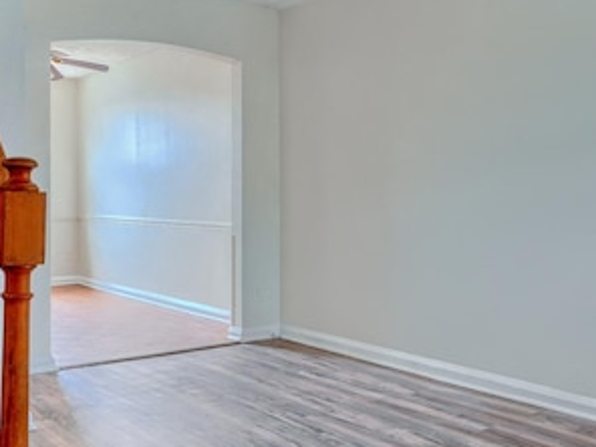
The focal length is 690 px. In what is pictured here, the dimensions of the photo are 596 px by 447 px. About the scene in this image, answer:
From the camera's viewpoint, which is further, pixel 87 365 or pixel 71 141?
pixel 71 141

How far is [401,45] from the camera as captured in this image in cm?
446

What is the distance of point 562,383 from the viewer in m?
3.83

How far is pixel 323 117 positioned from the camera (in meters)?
4.98

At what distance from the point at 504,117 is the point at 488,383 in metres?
1.46

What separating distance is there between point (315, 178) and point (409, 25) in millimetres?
1266

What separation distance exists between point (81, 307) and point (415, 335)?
138 inches

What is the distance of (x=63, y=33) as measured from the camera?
13.7ft

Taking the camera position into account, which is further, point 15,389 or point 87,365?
point 87,365

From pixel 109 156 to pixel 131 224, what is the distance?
0.92 meters

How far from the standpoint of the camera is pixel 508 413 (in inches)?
148

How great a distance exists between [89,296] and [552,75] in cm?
517

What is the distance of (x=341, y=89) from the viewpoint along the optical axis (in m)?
4.84

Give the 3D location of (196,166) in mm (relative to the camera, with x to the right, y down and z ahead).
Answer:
(-972, -544, 6451)

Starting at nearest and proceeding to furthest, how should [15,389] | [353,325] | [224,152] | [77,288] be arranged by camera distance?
[15,389] < [353,325] < [224,152] < [77,288]

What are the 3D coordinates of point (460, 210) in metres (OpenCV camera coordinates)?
(0.90, -0.09, 4.22)

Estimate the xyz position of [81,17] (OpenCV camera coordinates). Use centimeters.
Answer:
(-141, -135, 427)

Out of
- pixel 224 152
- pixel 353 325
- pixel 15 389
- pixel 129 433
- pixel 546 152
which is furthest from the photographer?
pixel 224 152

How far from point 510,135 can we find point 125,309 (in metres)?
3.98

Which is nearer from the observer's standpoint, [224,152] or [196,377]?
[196,377]

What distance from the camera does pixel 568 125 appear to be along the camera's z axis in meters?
3.74

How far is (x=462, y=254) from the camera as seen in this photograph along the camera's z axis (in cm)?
422

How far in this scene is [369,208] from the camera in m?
4.70
